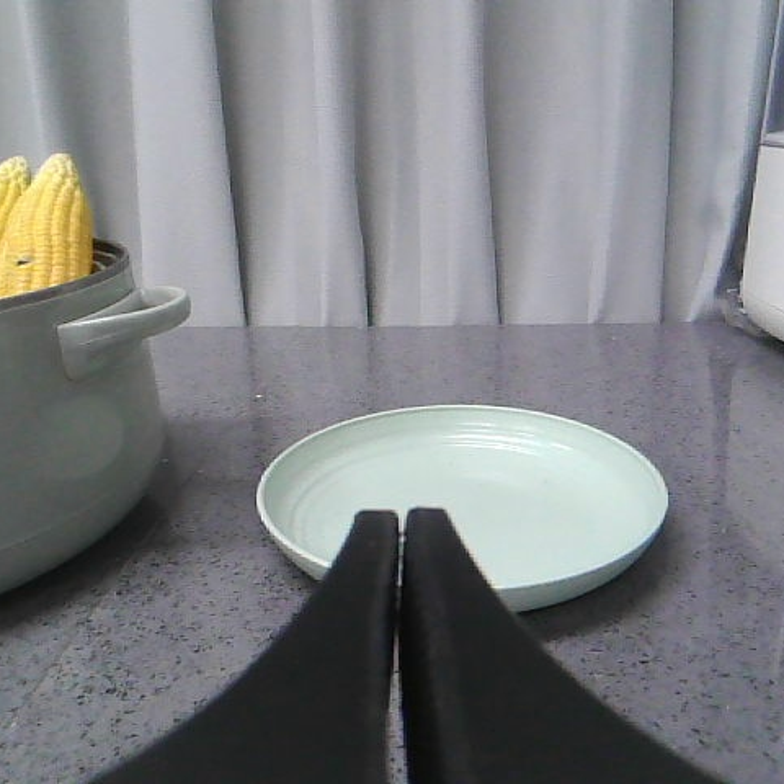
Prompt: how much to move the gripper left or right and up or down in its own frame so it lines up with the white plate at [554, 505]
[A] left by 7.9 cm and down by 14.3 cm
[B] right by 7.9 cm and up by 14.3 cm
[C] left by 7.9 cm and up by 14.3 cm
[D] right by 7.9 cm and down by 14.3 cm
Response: D

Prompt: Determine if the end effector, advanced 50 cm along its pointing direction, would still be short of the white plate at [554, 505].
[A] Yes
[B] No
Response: B

